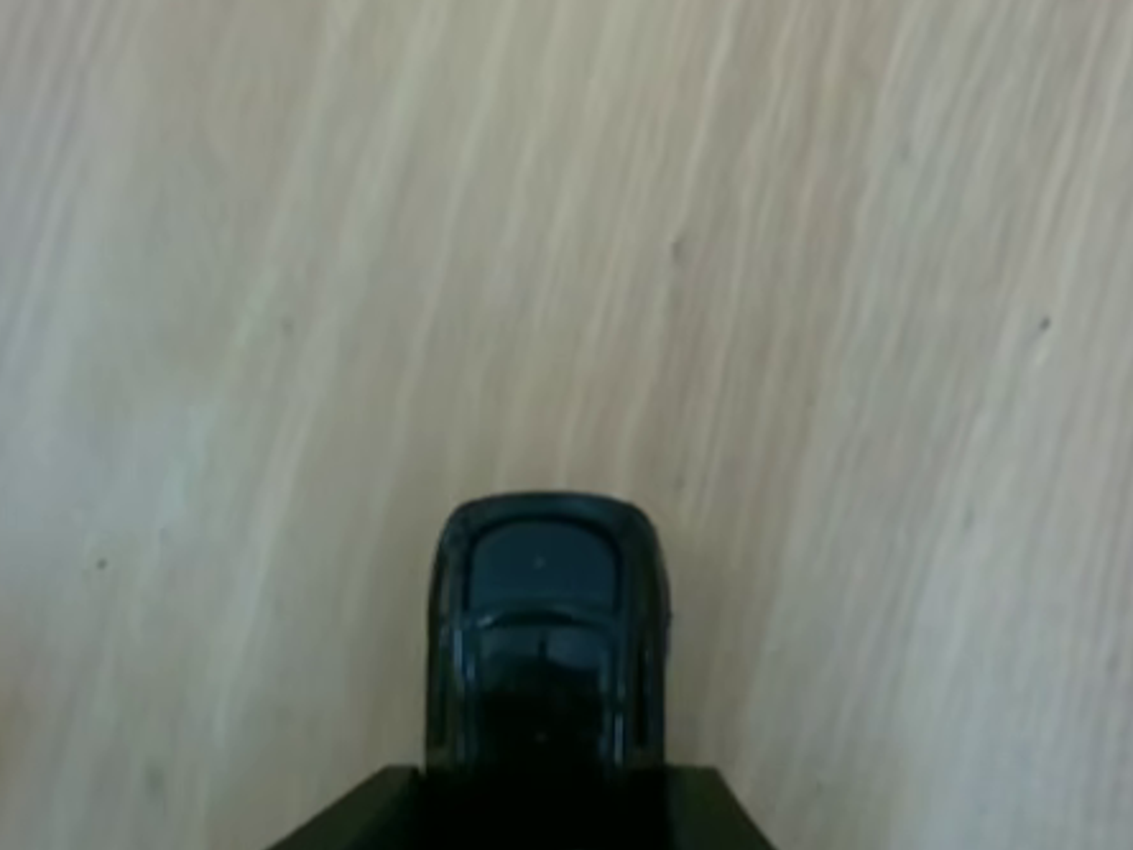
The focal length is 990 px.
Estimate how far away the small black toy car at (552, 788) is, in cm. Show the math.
True span ≈ 2.5 cm
Edges: (430, 786), (657, 790)
Span in the image = √((657 − 430)² + (790 − 786)²) = 227 px
Depth = focal length × true span ÷ span in the image = 990 × 2.5 ÷ 227 = 10.9 cm
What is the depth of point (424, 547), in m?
0.132
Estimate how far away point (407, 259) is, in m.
0.135
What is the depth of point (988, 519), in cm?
13.7
